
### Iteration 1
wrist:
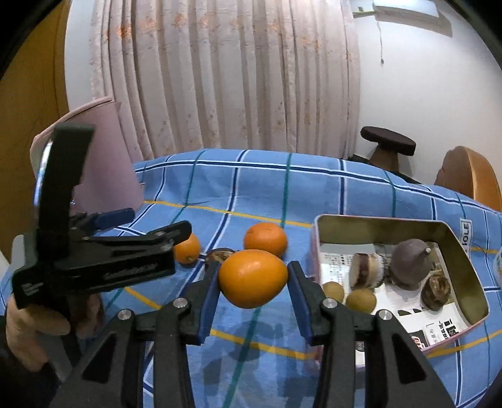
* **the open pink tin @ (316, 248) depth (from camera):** 158 mm
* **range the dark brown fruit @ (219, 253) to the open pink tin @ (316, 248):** 95 mm
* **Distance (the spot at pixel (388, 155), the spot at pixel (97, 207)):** 2057 mm
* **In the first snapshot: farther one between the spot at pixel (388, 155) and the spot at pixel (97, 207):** the spot at pixel (388, 155)
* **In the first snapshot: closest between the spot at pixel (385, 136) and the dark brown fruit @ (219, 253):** the dark brown fruit @ (219, 253)

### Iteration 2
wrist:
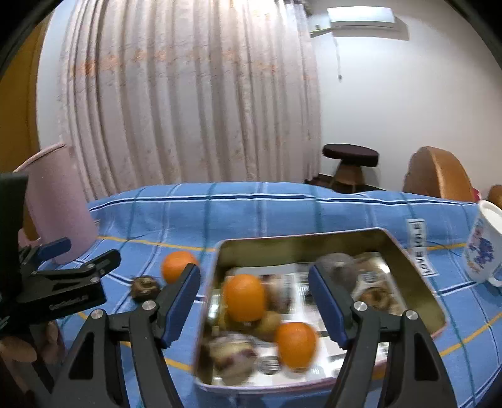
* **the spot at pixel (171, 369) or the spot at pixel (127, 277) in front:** the spot at pixel (171, 369)
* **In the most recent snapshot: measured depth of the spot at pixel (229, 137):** 1207 mm
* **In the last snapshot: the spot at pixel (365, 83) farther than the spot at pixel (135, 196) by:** 1230 mm
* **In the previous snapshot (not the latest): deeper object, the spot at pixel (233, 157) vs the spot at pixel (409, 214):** the spot at pixel (233, 157)
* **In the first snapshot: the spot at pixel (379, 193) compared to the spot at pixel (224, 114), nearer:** the spot at pixel (379, 193)
